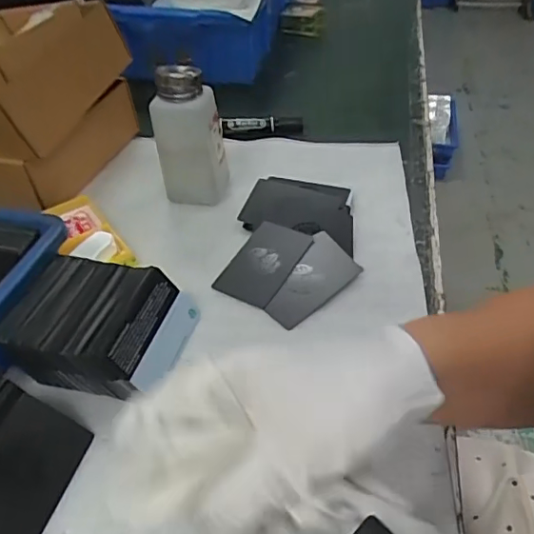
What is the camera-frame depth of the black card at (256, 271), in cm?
47.1
